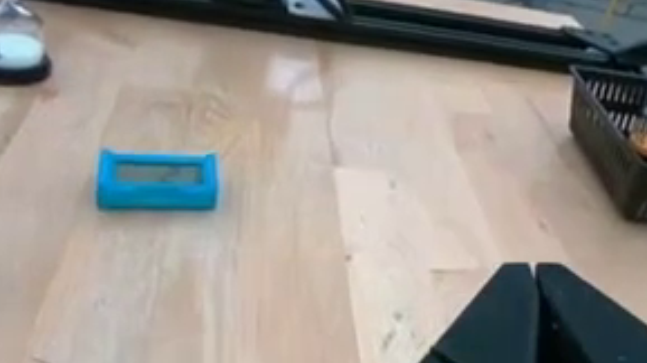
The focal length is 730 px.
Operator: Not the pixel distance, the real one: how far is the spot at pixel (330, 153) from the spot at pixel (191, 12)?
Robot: About 220mm.
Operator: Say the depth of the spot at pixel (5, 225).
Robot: About 395mm.
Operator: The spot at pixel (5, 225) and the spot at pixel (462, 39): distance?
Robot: About 424mm.
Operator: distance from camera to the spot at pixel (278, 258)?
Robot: About 400mm.
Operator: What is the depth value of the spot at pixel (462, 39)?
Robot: About 668mm.
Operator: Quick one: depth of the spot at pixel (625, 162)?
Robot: About 472mm.
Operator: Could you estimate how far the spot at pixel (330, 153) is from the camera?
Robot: About 496mm.
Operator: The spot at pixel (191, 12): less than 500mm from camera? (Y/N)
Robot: N.
